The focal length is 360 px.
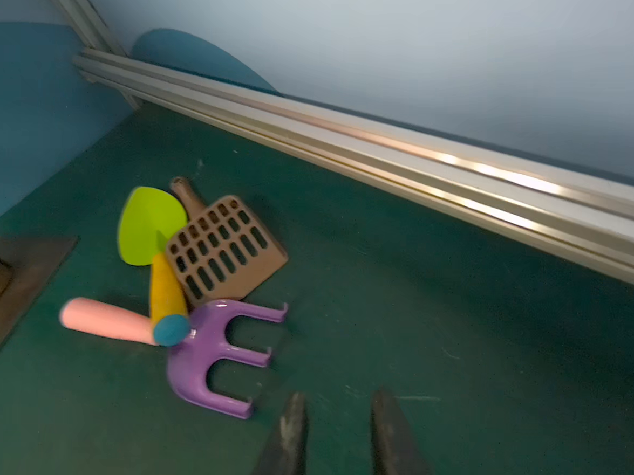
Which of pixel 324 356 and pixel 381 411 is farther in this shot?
pixel 324 356

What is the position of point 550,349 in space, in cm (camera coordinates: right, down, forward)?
(14.4, 6.3, 22.2)

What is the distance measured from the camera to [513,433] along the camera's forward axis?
20.4cm

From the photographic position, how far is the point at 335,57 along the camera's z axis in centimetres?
29.1

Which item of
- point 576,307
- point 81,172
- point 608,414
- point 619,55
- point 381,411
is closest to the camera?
point 381,411

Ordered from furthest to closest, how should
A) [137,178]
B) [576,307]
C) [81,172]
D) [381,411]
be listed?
[81,172], [137,178], [576,307], [381,411]

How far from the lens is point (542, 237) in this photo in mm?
199

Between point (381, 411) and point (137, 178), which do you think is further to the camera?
point (137, 178)

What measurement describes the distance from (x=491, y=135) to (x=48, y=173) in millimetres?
625

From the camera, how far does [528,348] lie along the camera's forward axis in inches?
8.91

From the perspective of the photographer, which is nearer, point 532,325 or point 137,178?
point 532,325

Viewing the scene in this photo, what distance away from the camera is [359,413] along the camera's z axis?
0.769 ft

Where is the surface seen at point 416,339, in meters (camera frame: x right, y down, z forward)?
(0.068, 0.063, 0.250)

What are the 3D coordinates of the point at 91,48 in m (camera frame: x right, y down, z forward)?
(-0.339, -0.267, 0.543)

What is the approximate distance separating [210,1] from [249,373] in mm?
322

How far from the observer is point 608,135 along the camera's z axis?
19.5 cm

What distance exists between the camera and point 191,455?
0.252 m

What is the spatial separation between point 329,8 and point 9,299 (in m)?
0.420

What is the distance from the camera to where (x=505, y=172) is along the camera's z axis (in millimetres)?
204

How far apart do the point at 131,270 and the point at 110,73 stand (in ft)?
0.966

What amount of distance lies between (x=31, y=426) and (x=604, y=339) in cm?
41.1

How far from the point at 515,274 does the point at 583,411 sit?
3.33 inches

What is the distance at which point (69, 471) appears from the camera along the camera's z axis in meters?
0.271
